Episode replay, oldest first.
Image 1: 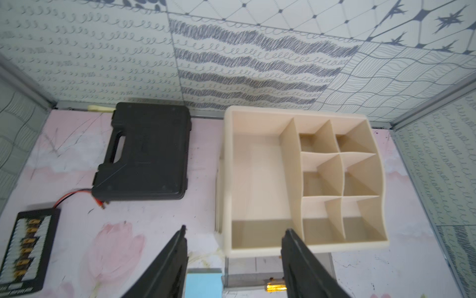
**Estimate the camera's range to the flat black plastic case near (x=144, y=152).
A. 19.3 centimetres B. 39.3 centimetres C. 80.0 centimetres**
B. 39.3 centimetres

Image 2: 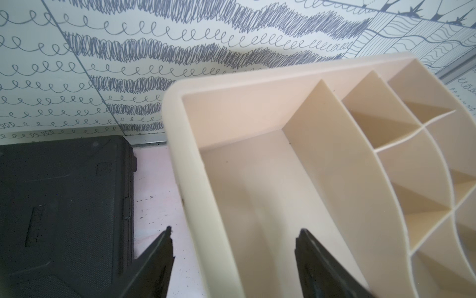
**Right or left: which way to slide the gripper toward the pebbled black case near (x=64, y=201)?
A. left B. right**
A. left

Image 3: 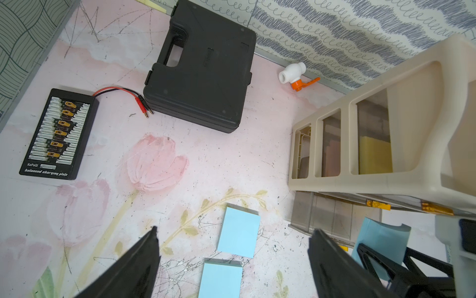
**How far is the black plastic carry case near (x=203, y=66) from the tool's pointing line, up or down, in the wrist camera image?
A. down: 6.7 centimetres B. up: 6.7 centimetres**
B. up: 6.7 centimetres

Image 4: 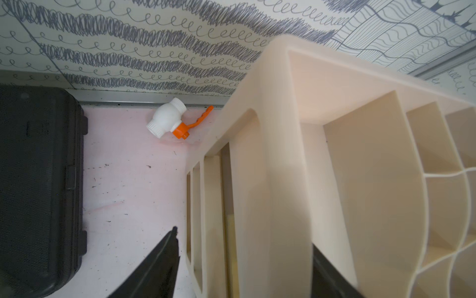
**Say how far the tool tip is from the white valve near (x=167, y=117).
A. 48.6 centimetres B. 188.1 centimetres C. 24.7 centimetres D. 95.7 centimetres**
C. 24.7 centimetres

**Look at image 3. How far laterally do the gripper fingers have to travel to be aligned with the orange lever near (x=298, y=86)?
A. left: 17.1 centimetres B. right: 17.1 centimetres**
B. right: 17.1 centimetres

